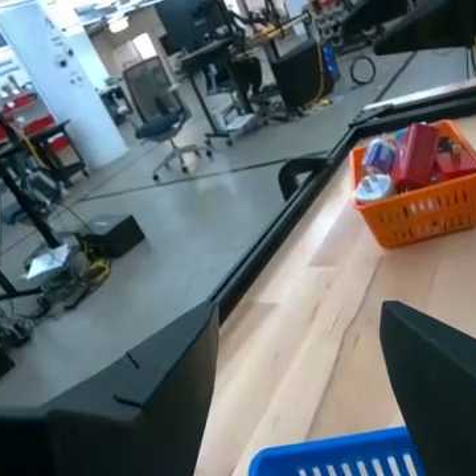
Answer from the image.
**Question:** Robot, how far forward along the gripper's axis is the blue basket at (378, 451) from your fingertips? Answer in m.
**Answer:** 0.051 metres

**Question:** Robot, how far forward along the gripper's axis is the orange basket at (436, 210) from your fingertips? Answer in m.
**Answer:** 0.261 metres

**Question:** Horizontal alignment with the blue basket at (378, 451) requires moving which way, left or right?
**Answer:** right

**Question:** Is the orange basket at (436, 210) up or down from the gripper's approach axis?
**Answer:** down

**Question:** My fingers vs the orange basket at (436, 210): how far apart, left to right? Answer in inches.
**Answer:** right: 5.5 inches

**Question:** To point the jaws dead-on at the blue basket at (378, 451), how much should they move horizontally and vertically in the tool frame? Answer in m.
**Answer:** right: 0.041 metres / down: 0.098 metres

